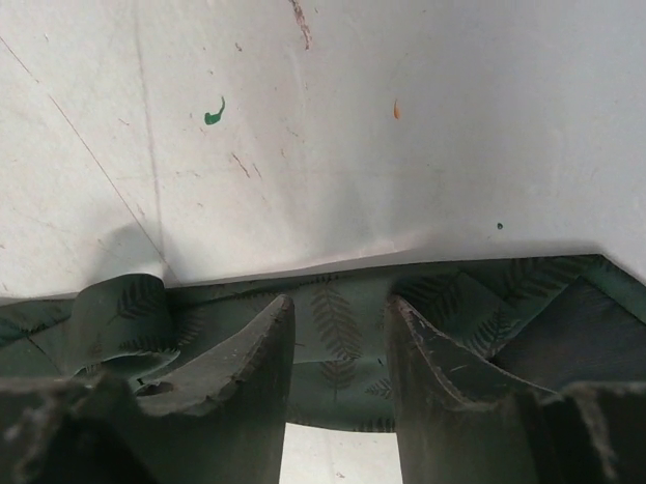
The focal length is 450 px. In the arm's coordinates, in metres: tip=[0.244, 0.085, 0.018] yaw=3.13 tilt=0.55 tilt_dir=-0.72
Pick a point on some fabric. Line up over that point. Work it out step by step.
Fabric: at (554, 316)
Where the gripper would land: (345, 292)
Error right in the image ≈ 0.065 m
Error up in the image ≈ 0.009 m, ignoring height (the point only appears below the landing spot because of the viewpoint)
Image right, in the arm's axes = (cos(yaw), sin(yaw)) = (cos(3.13), sin(3.13)) = (-1.000, 0.012)
Image up, in the arm's axes = (-sin(yaw), cos(yaw)) = (-0.012, -1.000)
Move = error right * image right + error up * image up = 0.065 * (-1.000, 0.012) + 0.009 * (-0.012, -1.000) = (-0.065, -0.008) m
Target = tip + move = (0.244, 0.085) + (-0.065, -0.008) = (0.179, 0.077) m
Length of the move = sqrt((-0.065)^2 + (-0.008)^2) = 0.065 m
Already lined up (within 0.02 m)? 0.065 >= 0.02, so no
